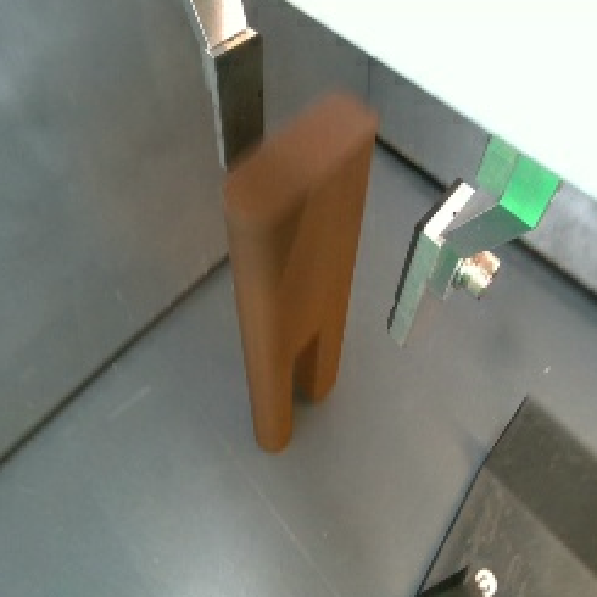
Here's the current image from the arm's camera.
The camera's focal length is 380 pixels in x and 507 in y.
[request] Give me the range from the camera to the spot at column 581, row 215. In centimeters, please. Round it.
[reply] 29 centimeters
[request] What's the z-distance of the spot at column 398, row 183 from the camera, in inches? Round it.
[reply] 14 inches
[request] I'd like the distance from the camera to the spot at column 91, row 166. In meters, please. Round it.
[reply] 0.24 meters
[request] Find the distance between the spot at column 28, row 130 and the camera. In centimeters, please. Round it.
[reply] 23 centimeters
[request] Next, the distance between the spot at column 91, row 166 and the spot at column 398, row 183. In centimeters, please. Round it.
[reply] 25 centimeters
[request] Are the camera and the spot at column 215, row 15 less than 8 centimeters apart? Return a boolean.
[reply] false
